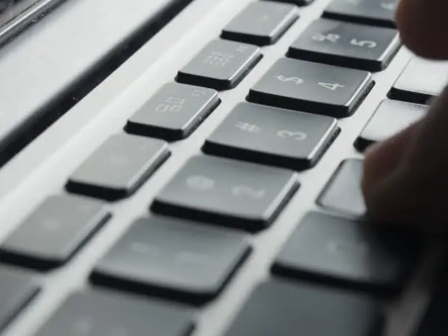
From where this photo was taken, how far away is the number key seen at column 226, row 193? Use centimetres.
About 16.1 centimetres.

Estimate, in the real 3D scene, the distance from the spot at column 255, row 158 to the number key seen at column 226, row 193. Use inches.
About 0.4 inches.

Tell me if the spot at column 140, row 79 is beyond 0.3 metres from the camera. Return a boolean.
False

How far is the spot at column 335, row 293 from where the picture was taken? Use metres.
About 0.146 metres.

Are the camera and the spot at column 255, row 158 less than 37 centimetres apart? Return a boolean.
True

